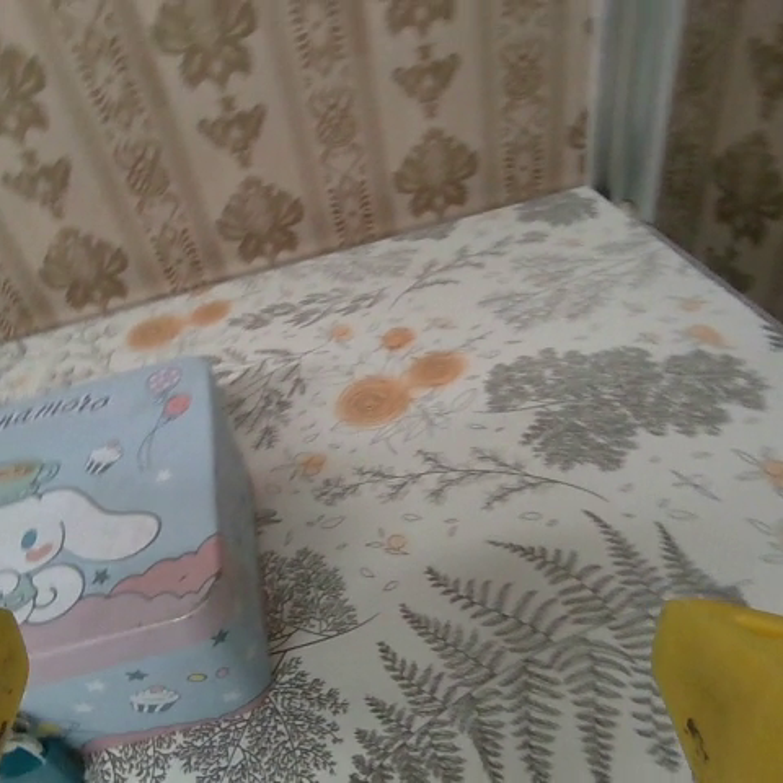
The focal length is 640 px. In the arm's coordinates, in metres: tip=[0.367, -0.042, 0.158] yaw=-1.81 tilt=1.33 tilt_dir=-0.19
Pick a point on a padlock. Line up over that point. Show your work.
Padlock: at (26, 756)
Spot straight below the gripper: below the image
Offset right in the image: about -0.130 m
Offset up in the image: about 0.038 m
Image right, in the arm's axes = (cos(yaw), sin(yaw)) = (cos(-1.81), sin(-1.81)) = (-0.237, -0.972)
Image up, in the arm's axes = (-sin(yaw), cos(yaw)) = (0.972, -0.237)
Move = offset right * image right + offset up * image up = -0.130 * (-0.237, -0.972) + 0.038 * (0.972, -0.237) = (0.068, 0.117) m
Target = tip + move = (0.367, -0.042) + (0.068, 0.117) = (0.435, 0.075) m
Length of the move = sqrt(0.068^2 + 0.117^2) = 0.135 m
Lined up before the move (within 0.02 m)? 0.135 >= 0.02, so no
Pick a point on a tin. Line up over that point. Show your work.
Tin: at (15, 553)
Spot straight below the gripper: below the image
Offset right in the image: about -0.124 m
Offset up in the image: about 0.083 m
Image right, in the arm's axes = (cos(yaw), sin(yaw)) = (cos(-1.81), sin(-1.81)) = (-0.237, -0.972)
Image up, in the arm's axes = (-sin(yaw), cos(yaw)) = (0.972, -0.237)
Move = offset right * image right + offset up * image up = -0.124 * (-0.237, -0.972) + 0.083 * (0.972, -0.237) = (0.110, 0.101) m
Target = tip + move = (0.367, -0.042) + (0.110, 0.101) = (0.477, 0.059) m
Length of the move = sqrt(0.110^2 + 0.101^2) = 0.149 m
Lined up before the move (within 0.02 m)? 0.149 >= 0.02, so no
